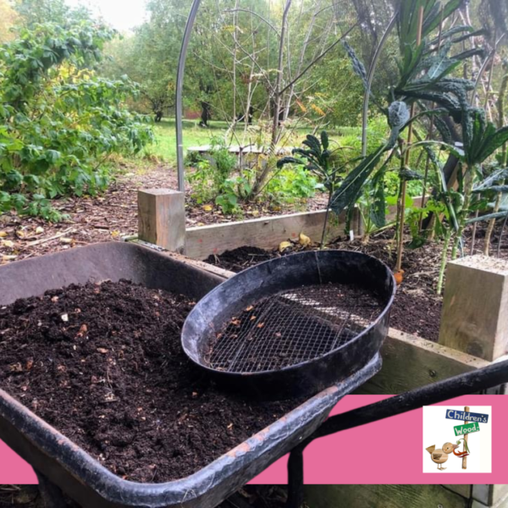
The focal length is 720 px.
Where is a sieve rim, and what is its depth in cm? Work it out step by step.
Location: (305, 362)
Opposite edges: (184, 350), (396, 284)
Size in the image = sqrt((396 - 184)**2 + (350 - 284)**2) = 222 px
Physical size ~ 33.8 cm
Depth = focal length * physical size / size in the image = 720 * 33.8 / 222 = 109.6 cm
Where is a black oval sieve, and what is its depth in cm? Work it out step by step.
Location: (292, 323)
Opposite edges: (187, 354), (394, 293)
Size in the image = sqrt((394 - 187)**2 + (354 - 293)**2) = 216 px
Physical size ~ 37.8 cm
Depth = focal length * physical size / size in the image = 720 * 37.8 / 216 = 126.0 cm
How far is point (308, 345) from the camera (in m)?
1.20
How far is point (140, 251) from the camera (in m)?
1.57
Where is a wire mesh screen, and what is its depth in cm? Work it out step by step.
Location: (293, 328)
Opposite edges: (207, 356), (378, 299)
Size in the image = sqrt((378 - 207)**2 + (356 - 299)**2) = 180 px
Physical size ~ 31.5 cm
Depth = focal length * physical size / size in the image = 720 * 31.5 / 180 = 126.0 cm
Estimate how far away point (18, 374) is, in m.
1.18
